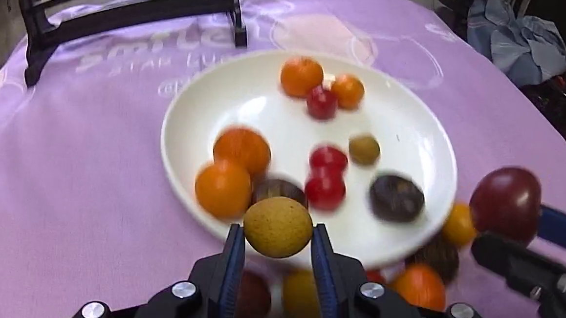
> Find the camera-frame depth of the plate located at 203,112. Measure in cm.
That's 27.8 cm.
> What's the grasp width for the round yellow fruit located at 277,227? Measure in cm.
Maybe 2.6 cm.
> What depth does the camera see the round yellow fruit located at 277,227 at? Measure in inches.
4.3 in from the camera.
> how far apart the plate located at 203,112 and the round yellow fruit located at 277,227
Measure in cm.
Around 19.5 cm.
